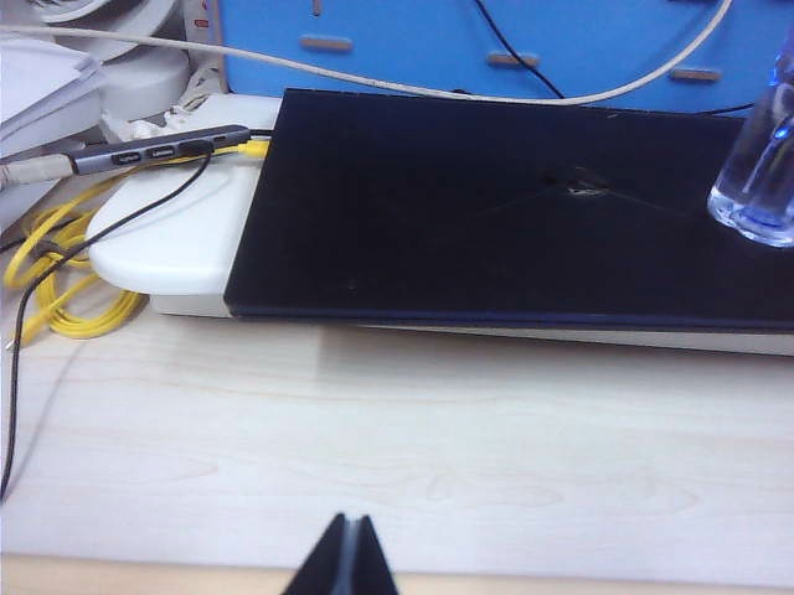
Prompt: How far is the laptop lid beyond where the jaws currently end, along the gripper axis? In cm, please. Use a full sentence.
Response: The approach-axis offset between the TCP and the laptop lid is 21.5 cm.

Prompt: Left or right of the gripper: the laptop lid? Use a full sentence.
Response: Aligning the TCP with the laptop lid requires a shift to the right.

